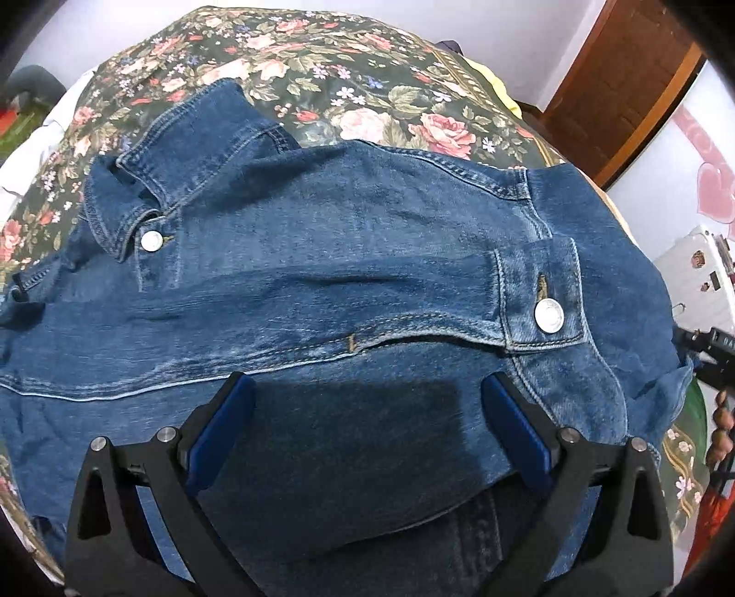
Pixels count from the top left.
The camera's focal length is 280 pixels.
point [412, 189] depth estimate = 16.1 centimetres
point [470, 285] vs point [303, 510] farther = point [470, 285]
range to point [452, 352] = 11.5 centimetres
